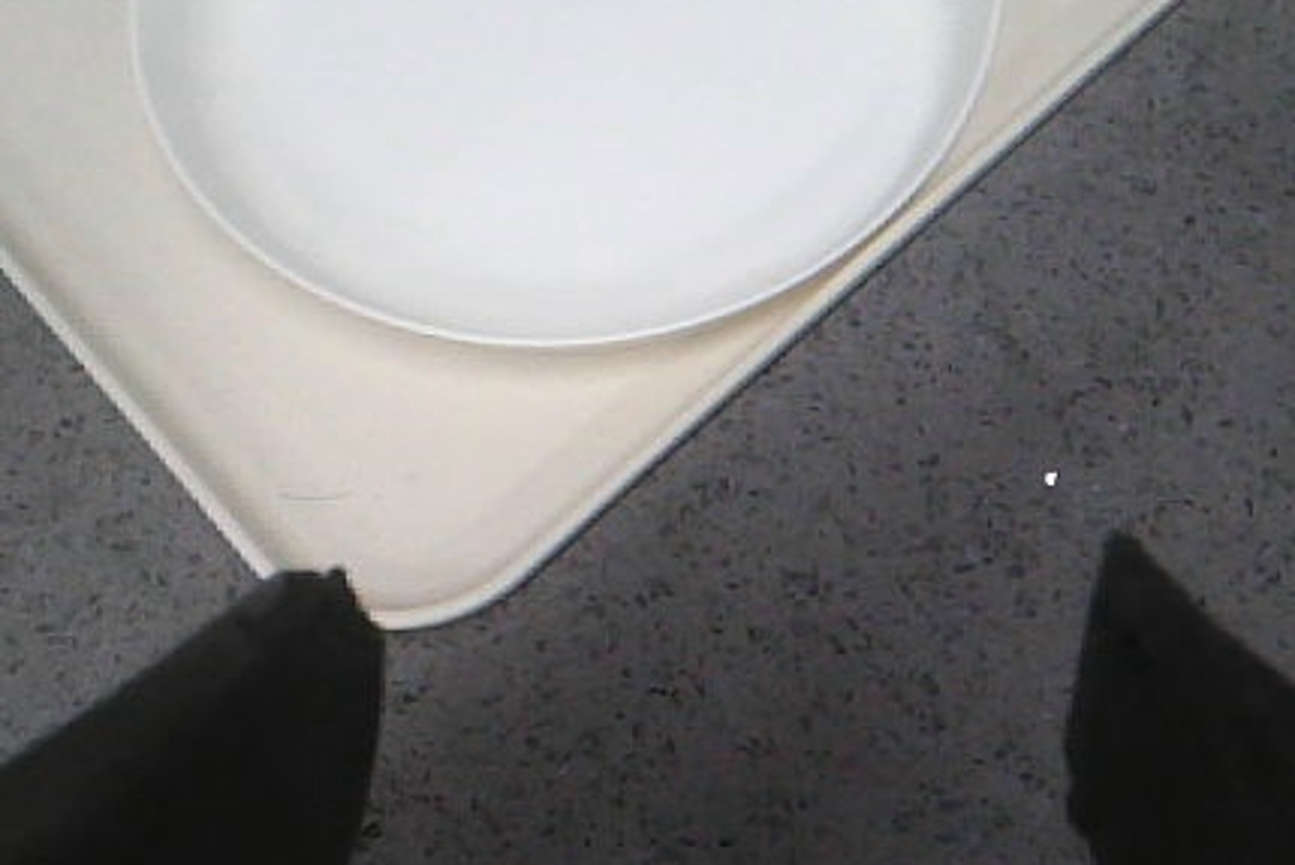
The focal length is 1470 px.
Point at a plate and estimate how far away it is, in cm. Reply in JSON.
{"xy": [564, 19], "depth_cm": 33.3}
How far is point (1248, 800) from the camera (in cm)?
8.8
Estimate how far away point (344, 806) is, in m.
0.11
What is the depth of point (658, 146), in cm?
31.8
